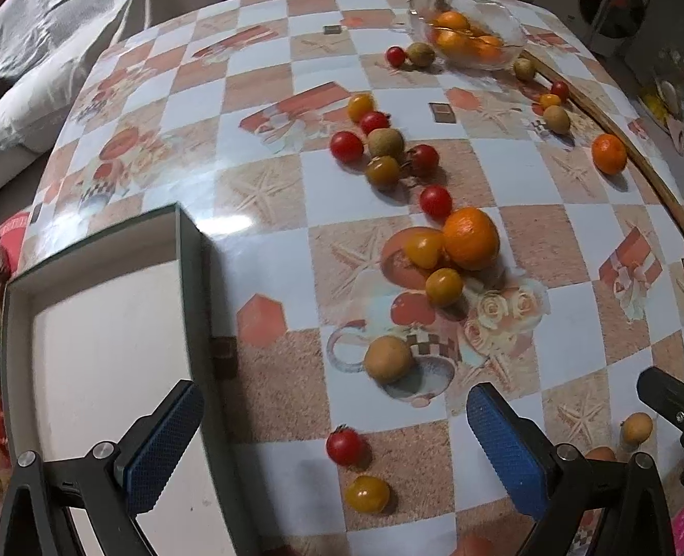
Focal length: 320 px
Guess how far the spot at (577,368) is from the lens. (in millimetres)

163

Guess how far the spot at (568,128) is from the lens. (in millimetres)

210

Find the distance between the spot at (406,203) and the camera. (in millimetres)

202

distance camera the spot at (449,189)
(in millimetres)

205

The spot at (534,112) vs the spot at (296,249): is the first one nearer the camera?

No.

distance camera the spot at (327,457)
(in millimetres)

156

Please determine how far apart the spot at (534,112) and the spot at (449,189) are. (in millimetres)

149

